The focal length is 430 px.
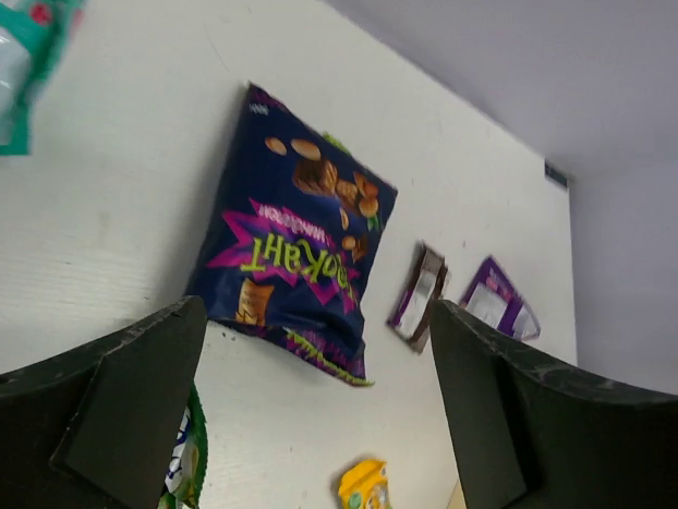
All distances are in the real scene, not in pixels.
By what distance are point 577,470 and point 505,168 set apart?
71.1 cm

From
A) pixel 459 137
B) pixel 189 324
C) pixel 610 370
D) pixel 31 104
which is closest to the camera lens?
pixel 189 324

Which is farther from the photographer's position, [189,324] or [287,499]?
[287,499]

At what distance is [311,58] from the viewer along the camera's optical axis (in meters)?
0.445

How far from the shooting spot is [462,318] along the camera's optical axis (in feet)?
0.394

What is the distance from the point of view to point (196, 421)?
0.284m

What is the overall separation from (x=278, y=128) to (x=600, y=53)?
447mm

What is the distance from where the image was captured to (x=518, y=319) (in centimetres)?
58.2

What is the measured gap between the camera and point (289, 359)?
0.386 metres

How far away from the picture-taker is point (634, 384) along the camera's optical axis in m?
0.798

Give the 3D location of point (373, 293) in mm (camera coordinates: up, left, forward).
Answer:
(-43, -37, 468)

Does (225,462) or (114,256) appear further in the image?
(225,462)

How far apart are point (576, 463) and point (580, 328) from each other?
3.101 ft

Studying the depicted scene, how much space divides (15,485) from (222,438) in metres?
0.296

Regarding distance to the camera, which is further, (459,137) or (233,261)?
(459,137)

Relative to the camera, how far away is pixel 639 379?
0.793 metres

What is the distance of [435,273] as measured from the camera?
51.2cm

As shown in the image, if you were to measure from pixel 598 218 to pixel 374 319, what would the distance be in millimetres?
670

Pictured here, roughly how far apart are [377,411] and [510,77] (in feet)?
1.559

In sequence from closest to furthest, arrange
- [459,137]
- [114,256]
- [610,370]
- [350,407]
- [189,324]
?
[189,324] < [114,256] < [350,407] < [459,137] < [610,370]

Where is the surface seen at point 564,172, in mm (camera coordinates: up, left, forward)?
(167, -461, 881)

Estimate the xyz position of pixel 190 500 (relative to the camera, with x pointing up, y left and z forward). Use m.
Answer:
(-0.164, 0.099, 0.278)

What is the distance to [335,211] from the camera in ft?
1.161
